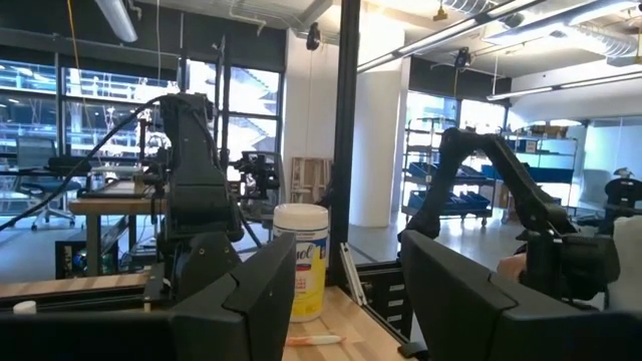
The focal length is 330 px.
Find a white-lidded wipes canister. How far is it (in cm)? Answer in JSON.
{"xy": [299, 219], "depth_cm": 59.9}
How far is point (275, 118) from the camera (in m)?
5.029
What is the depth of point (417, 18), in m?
4.056
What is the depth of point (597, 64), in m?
4.920
